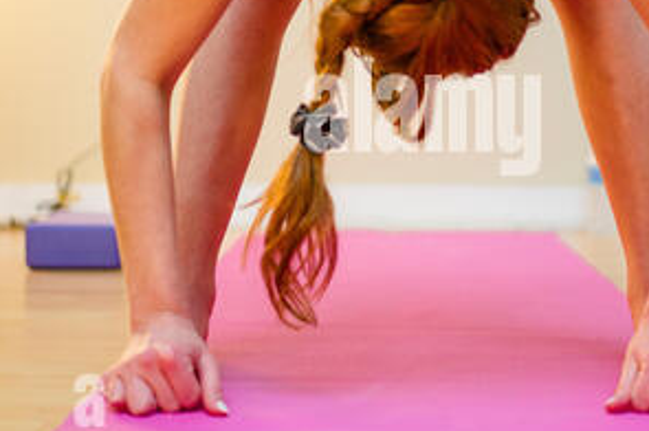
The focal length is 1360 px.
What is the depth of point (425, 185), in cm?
313.0
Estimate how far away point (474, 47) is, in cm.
142.9
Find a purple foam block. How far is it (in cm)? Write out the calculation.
Pixel: (73, 242)
Endpoints: (27, 242), (115, 240)
Size in pixels = sqrt((115 - 27)**2 + (242 - 240)**2) = 88 px
Physical size ~ 15.5 cm
Depth = focal length * physical size / size in pixels = 1360 * 15.5 / 88 = 239.5 cm
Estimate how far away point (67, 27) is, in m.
3.111
